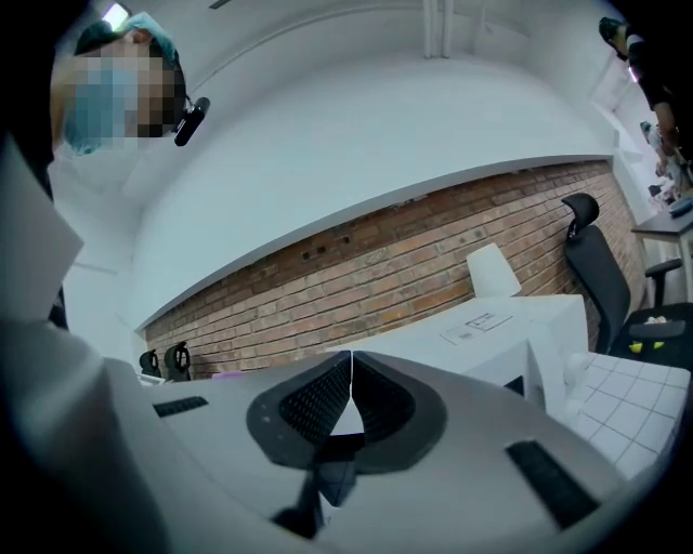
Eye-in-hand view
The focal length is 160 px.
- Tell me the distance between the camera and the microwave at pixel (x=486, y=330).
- roughly 16.8 centimetres
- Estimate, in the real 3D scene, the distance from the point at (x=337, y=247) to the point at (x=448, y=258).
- roughly 45.6 centimetres
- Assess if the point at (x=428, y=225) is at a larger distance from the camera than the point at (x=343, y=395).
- yes
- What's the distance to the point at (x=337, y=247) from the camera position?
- roughly 68.9 centimetres
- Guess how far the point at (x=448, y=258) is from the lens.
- roughly 58.8 centimetres
